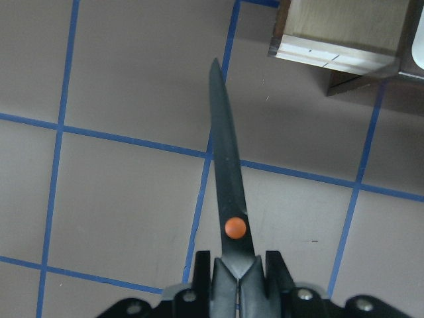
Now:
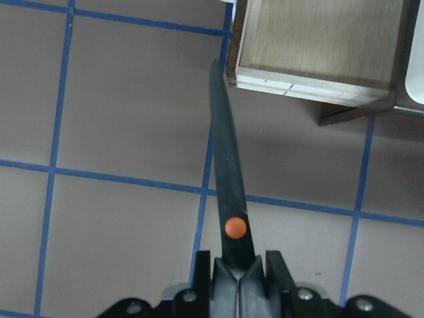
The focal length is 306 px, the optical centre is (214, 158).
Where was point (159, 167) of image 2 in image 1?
[165, 130]
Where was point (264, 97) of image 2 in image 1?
[273, 64]
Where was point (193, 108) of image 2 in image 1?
[201, 72]
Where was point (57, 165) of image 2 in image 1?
[65, 124]
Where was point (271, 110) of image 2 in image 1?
[279, 78]
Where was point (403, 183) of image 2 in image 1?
[406, 158]
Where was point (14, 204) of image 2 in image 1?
[23, 159]
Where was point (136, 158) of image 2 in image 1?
[143, 120]
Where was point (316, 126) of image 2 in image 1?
[324, 96]
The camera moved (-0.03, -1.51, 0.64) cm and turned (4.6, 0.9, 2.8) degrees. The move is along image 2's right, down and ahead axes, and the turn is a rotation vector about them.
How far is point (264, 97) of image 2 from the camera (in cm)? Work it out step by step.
Same point in image 1: (273, 64)
Lens distortion: small
Without the rotation = (273, 64) rotated by (-4.6, -0.9, -2.8) degrees = (263, 88)
Shift in y = 88 - 97 = -9 px, too small to triangulate
Depth by eye ~ 46.9 cm
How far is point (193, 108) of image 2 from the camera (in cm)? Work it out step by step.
Same point in image 1: (201, 72)
Lens distortion: small
Without the rotation = (201, 72) rotated by (-4.6, -0.9, -2.8) degrees = (193, 99)
Shift in y = 99 - 108 = -9 px, too small to triangulate
Depth by eye ~ 47.2 cm
